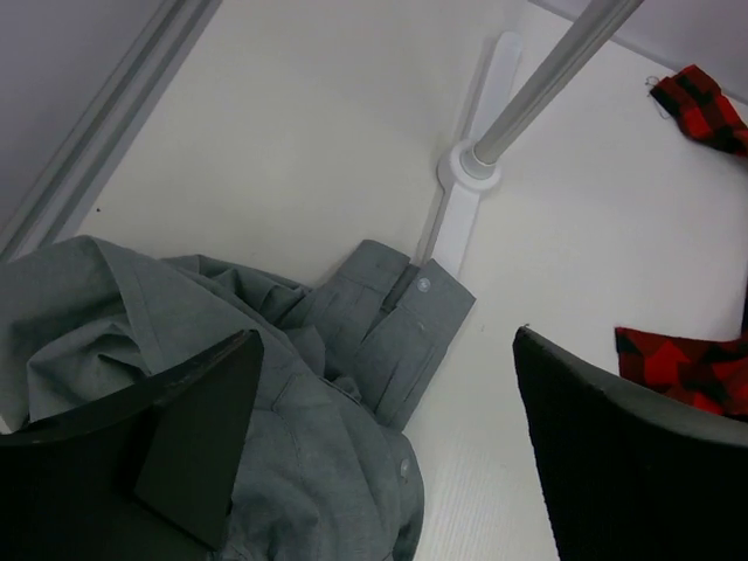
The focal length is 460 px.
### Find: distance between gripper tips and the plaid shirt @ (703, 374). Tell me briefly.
It's 0.441 m.

